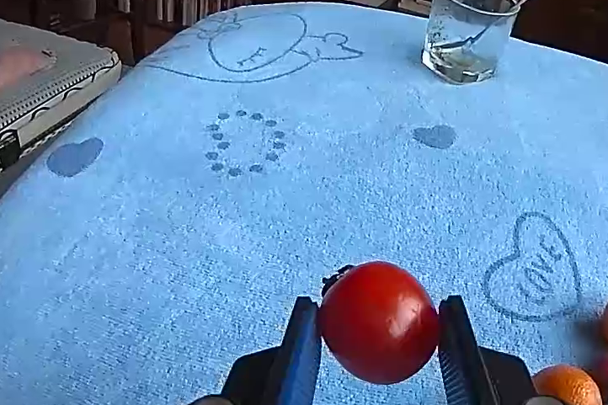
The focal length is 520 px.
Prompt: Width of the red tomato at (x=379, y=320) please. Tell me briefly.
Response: About 26 mm, judging by the image.

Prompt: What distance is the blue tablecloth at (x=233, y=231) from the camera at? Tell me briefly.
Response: It's 257 mm away.

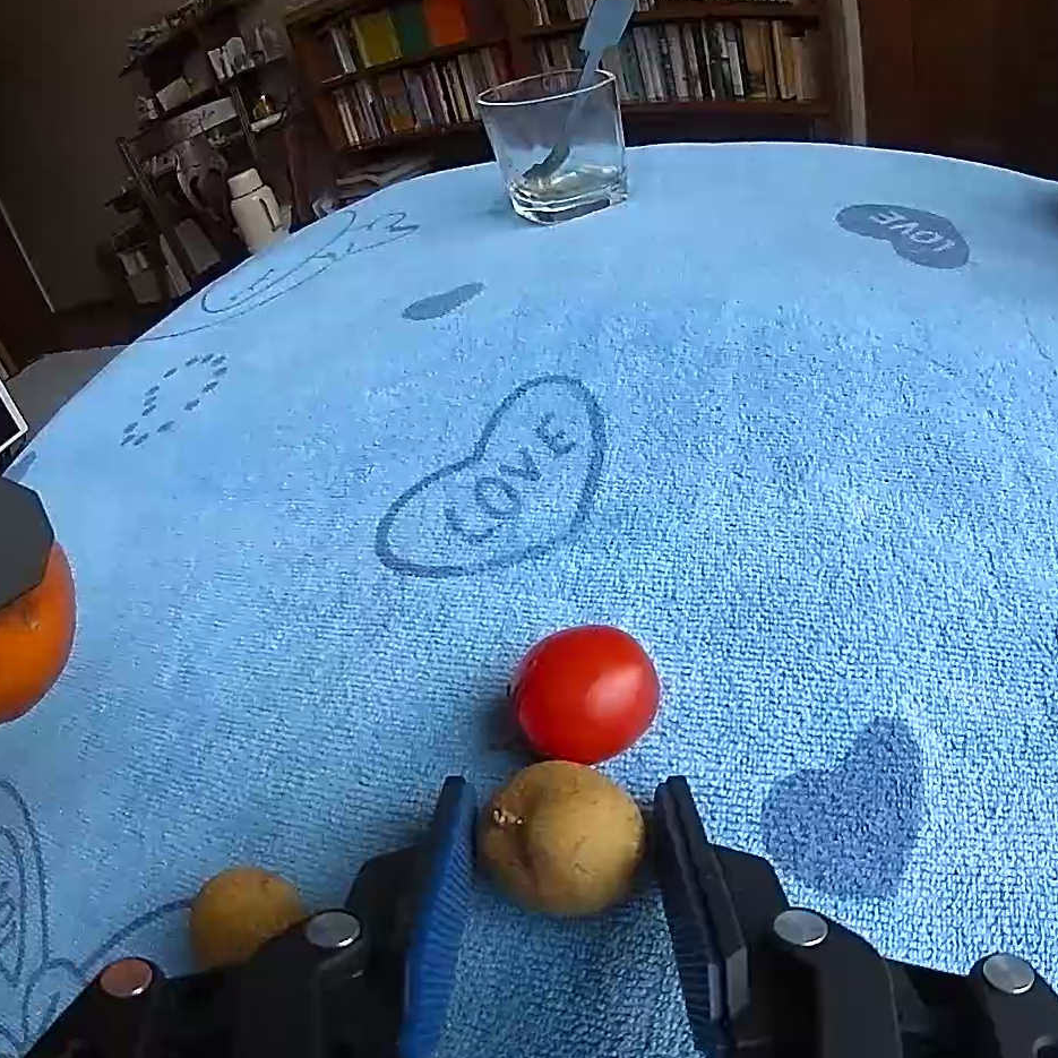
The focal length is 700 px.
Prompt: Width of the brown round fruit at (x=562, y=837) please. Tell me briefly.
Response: About 28 mm, judging by the image.

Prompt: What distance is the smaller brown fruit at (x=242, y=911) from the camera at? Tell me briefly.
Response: It's 107 mm away.

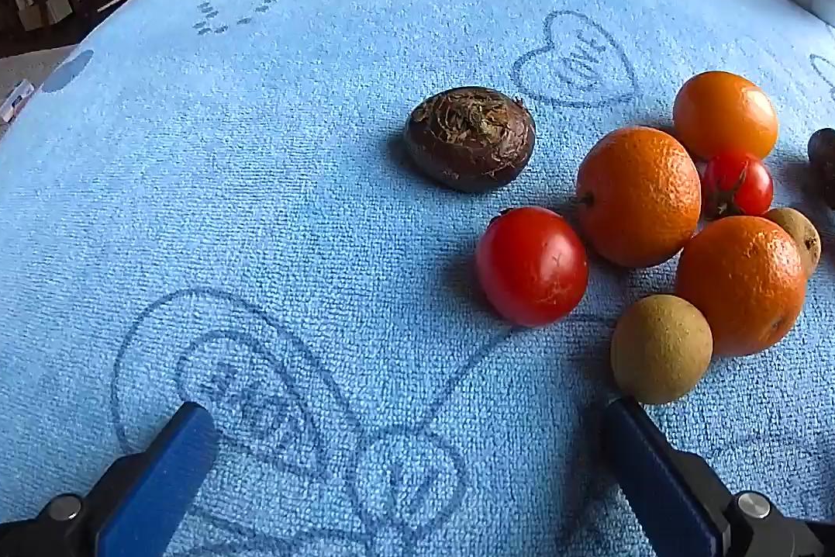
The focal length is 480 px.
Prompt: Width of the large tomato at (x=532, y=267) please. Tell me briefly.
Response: About 28 mm, judging by the image.

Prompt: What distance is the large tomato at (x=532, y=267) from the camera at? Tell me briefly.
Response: It's 109 mm away.

